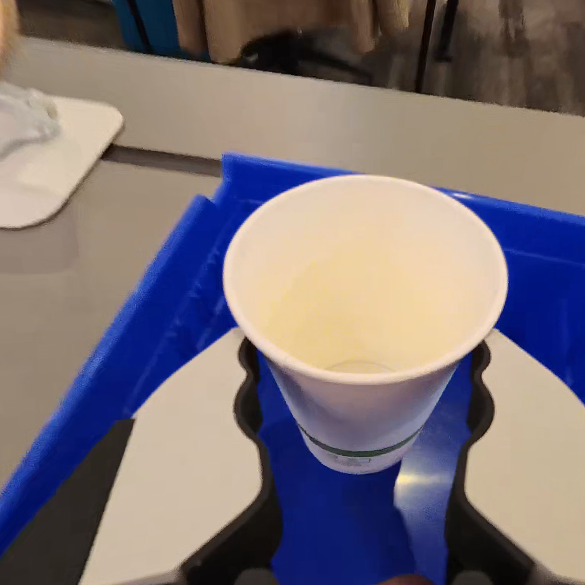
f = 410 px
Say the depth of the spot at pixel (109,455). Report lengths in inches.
3.3 in
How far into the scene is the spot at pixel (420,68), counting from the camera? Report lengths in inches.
64.9 in
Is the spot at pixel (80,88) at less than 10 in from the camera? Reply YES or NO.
NO
